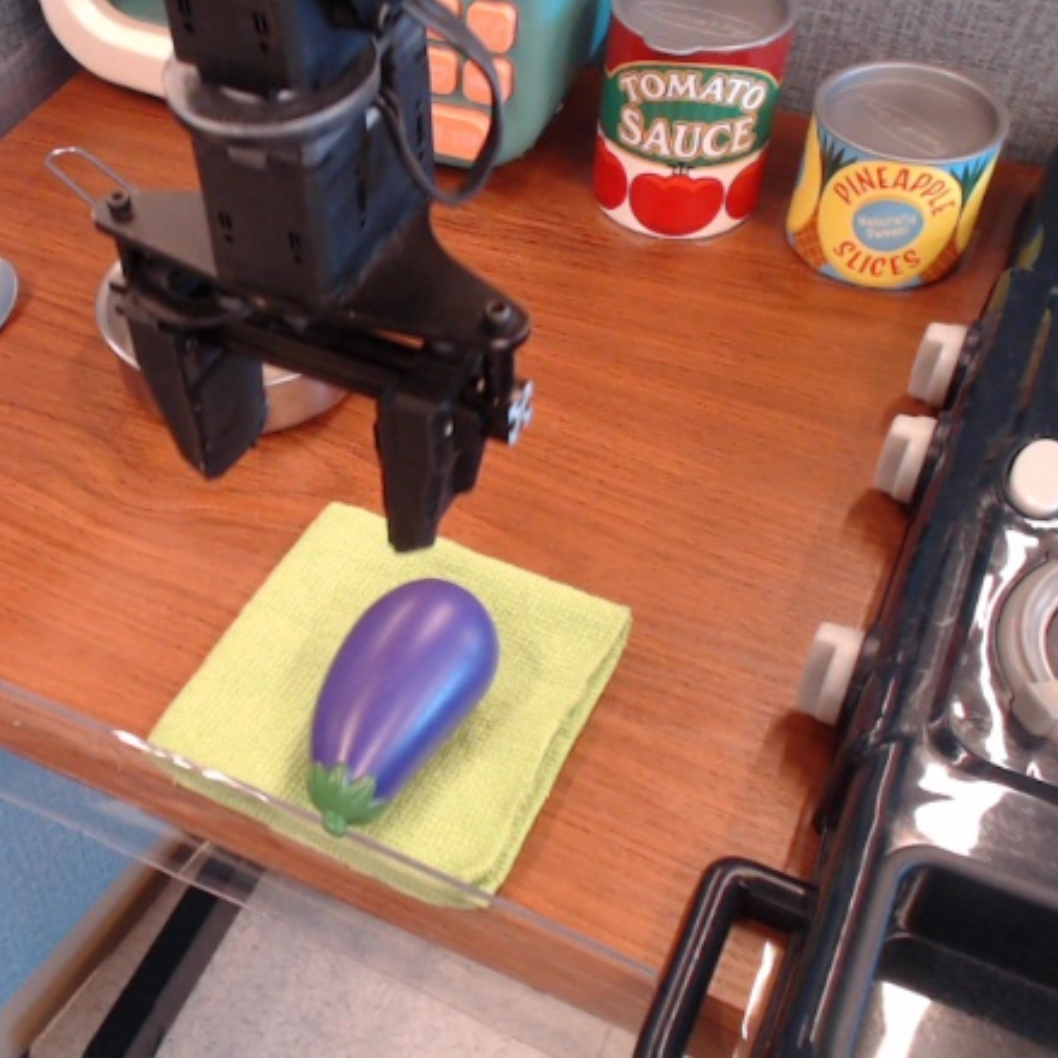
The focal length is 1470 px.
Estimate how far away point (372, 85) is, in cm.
26.9
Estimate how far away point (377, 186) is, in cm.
29.3
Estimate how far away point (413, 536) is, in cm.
32.1
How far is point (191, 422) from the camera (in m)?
0.338
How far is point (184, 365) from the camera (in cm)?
32.7
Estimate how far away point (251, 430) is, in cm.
36.1
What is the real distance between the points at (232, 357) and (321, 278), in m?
0.061
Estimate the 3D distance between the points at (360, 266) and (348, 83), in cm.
4.5
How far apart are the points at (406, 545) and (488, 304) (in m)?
0.065
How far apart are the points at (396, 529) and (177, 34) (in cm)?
11.6
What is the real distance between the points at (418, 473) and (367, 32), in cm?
8.8
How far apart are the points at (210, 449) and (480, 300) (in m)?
0.089
